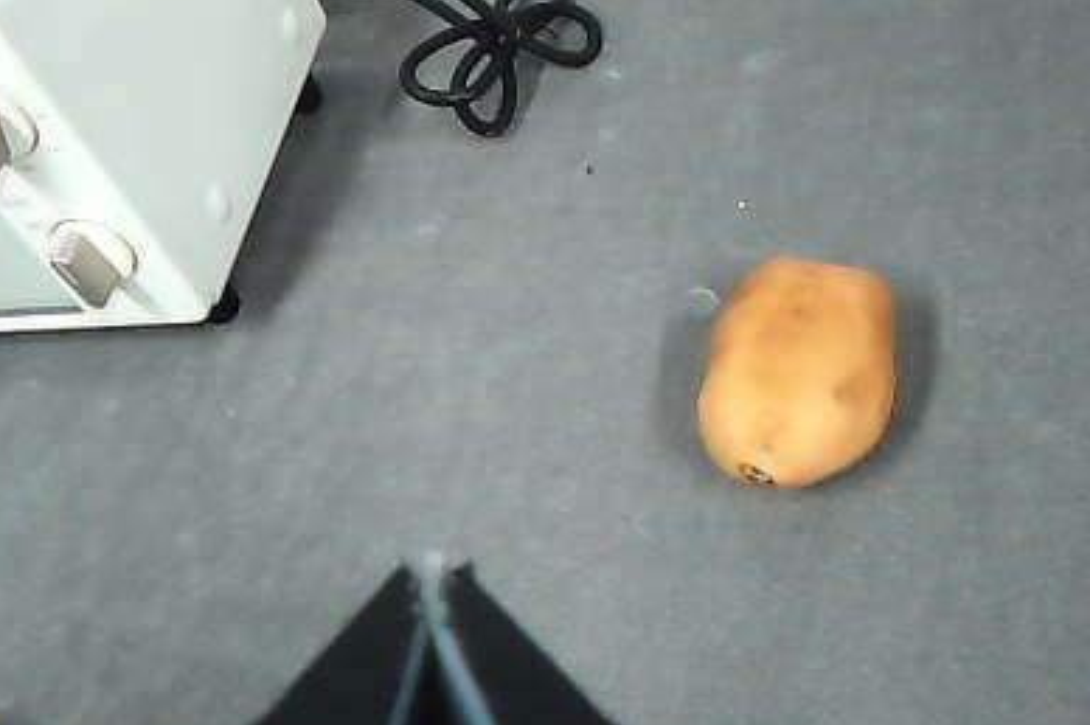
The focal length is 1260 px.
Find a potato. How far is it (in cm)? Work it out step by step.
Pixel: (796, 394)
Edge pixels: (782, 488), (817, 263)
Span in the image = √((817 − 782)² + (488 − 263)²) = 228 px
Real span ≈ 8.2 cm
Distance = focal length × real span / span in the image = 1260 × 8.2 / 228 = 45.3 cm
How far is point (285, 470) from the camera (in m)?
0.542
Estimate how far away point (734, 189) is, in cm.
55.6
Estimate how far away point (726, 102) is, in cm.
59.0
